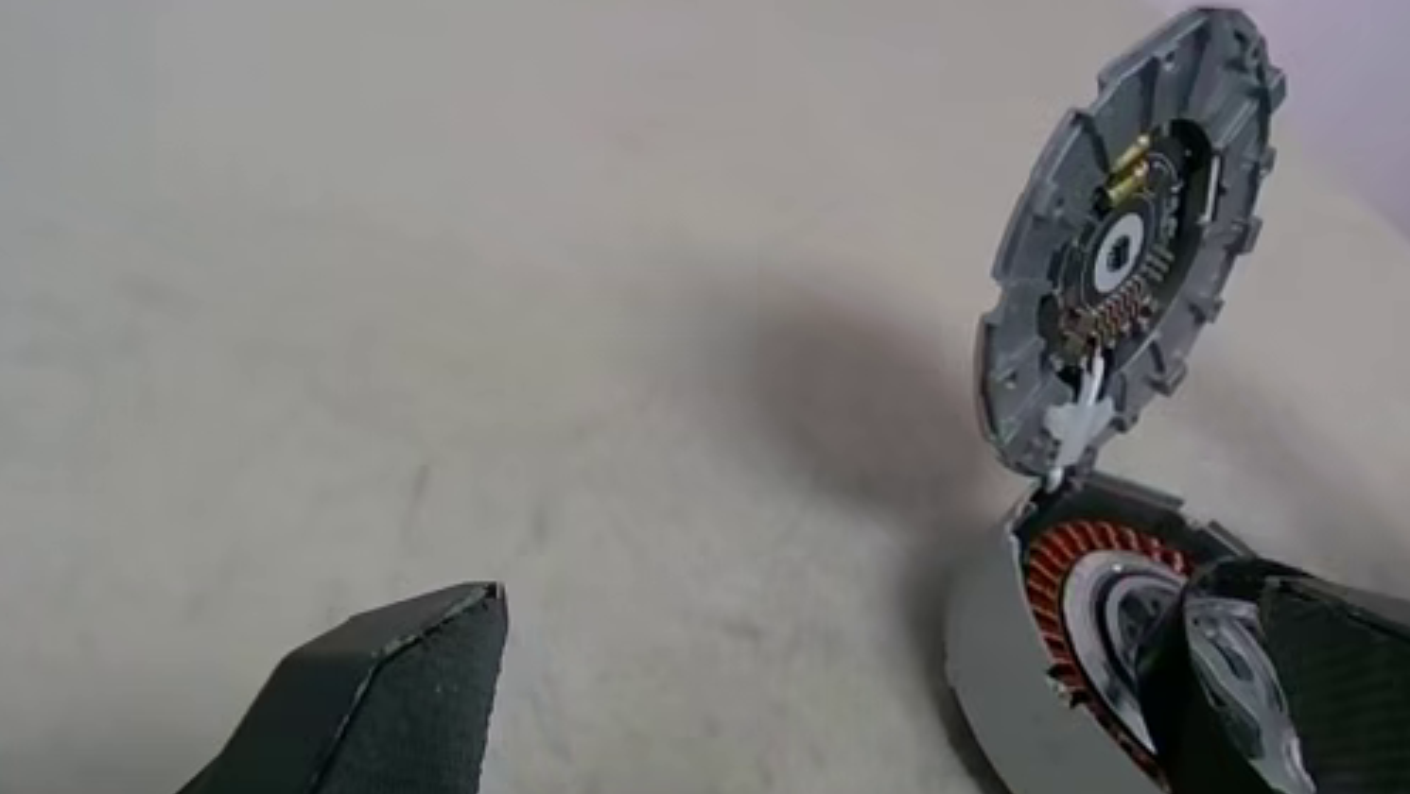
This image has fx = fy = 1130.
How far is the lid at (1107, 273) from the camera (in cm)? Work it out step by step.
True size ≈ 8.8 cm
Edge pixels: (1008, 466), (1242, 15)
Size in the image = √((1242 − 1008)² + (466 − 15)²) = 508 px
Depth = focal length × true size / size in the image = 1130 × 8.8 / 508 = 19.6 cm
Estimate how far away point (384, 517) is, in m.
0.177
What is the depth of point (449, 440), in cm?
19.3
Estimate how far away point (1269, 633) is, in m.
0.104
